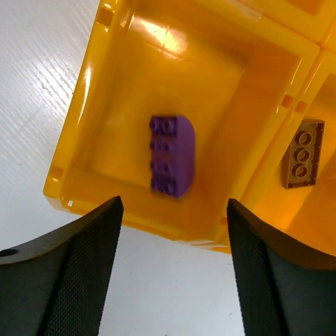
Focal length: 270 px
Operator: distance from camera to the purple brick at x=172, y=156?
Robot: The camera is 213 mm from the purple brick at x=172, y=156.
Operator: Range to the spot at x=15, y=321?
Robot: 63 mm, roughly.
Operator: How long would a straight line from the brown brick at x=304, y=155 to the purple brick at x=172, y=156 be?
Robot: Roughly 128 mm.
Operator: what's the real distance the spot at x=55, y=53 to the spot at x=95, y=133
Robot: Best guess: 66 mm.
Operator: need distance the spot at x=160, y=275 to the spot at x=171, y=231
Robot: Just about 100 mm.
Operator: Give me the range from the camera to the brown brick at x=304, y=155.
Robot: Looks like 247 mm.
